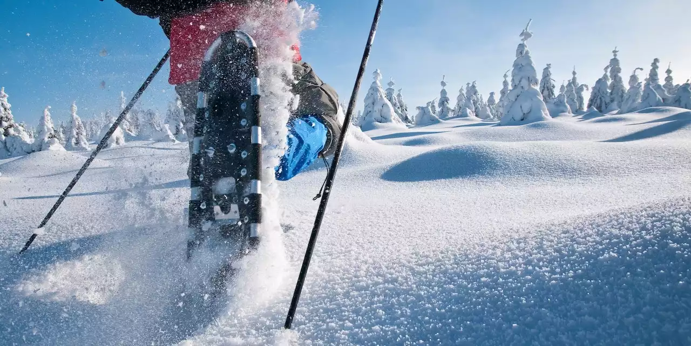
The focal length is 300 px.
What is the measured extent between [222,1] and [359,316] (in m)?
1.79

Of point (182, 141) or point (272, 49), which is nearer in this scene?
point (272, 49)

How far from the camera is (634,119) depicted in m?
16.1

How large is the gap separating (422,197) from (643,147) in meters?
3.79

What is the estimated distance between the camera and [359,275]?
51.6 inches

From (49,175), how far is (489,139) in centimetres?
1351

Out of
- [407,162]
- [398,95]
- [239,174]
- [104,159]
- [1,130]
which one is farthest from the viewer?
[398,95]

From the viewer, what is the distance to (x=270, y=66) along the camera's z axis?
167 centimetres

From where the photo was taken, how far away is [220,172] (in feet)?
5.02

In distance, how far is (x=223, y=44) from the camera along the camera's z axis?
5.24 ft

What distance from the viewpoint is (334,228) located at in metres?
2.11

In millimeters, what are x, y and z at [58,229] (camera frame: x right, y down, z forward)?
(-2129, 418, 2254)

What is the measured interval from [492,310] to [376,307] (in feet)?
1.24

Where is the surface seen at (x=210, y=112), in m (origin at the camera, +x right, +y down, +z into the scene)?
(-0.69, -0.31, 1.55)

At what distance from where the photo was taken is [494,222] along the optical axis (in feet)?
5.92

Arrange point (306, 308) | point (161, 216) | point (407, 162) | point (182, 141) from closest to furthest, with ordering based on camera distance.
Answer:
point (306, 308), point (161, 216), point (407, 162), point (182, 141)

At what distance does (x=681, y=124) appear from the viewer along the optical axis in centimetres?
753

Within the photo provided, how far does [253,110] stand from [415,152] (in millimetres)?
6539

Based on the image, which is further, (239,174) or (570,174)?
(570,174)

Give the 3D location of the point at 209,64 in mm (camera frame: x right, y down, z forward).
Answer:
(-722, -576, 1618)

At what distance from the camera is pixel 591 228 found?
3.72 ft

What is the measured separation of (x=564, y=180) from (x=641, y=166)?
0.99 meters

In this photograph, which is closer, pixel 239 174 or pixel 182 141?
pixel 239 174
